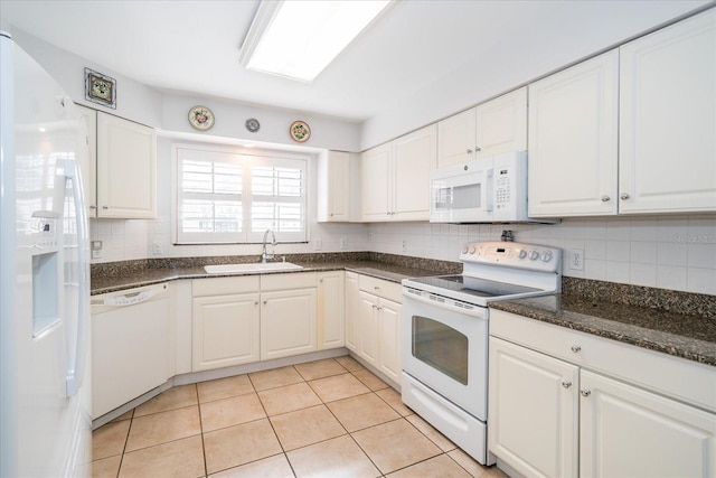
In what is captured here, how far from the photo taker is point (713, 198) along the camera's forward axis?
1.30 metres

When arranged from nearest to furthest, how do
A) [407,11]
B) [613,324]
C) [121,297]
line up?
1. [613,324]
2. [407,11]
3. [121,297]

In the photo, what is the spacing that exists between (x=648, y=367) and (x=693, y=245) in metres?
0.76

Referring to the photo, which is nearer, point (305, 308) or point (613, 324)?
point (613, 324)

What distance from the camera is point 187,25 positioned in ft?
6.34

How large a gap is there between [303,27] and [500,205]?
1.47 meters

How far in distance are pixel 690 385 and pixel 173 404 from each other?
2.82 m

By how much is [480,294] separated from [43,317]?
1.81m

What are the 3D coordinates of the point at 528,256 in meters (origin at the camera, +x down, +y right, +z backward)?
(0.11, 1.05, -2.16)

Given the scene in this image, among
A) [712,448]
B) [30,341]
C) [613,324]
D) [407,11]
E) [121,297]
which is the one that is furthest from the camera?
[121,297]

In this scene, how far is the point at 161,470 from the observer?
180 centimetres

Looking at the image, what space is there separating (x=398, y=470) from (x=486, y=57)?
8.01 feet

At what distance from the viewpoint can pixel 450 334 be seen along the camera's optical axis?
2.05m

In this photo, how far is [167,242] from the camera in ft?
10.5

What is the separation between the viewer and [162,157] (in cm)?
319

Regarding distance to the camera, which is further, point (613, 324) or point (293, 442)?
point (293, 442)

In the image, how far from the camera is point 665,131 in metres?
1.42

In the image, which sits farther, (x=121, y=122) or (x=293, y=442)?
(x=121, y=122)

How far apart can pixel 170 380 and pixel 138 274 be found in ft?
2.84

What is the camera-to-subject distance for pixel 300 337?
10.4 ft

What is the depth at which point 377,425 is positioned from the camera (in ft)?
7.29

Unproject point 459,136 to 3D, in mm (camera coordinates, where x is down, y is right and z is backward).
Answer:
(-716, 704, -2434)

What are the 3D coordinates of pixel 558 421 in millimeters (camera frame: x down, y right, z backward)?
(776, 855, -1490)
